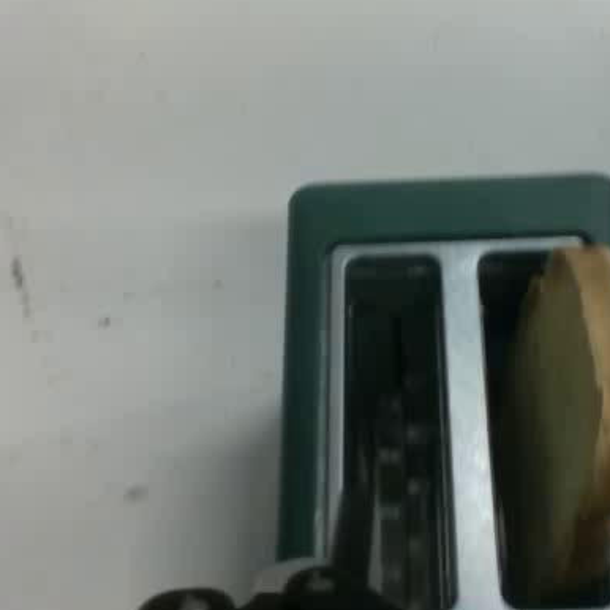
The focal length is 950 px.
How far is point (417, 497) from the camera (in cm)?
38.0
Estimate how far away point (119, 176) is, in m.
0.557
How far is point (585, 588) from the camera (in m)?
0.293
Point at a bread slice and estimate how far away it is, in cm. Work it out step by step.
Pixel: (579, 413)
Edge pixels: (569, 247), (569, 596)
Apparent size = 596 − 247 = 349 px
Actual size ≈ 10.8 cm
Distance from the camera = focal length × actual size ÷ apparent size = 950 × 10.8 ÷ 349 = 29.4 cm
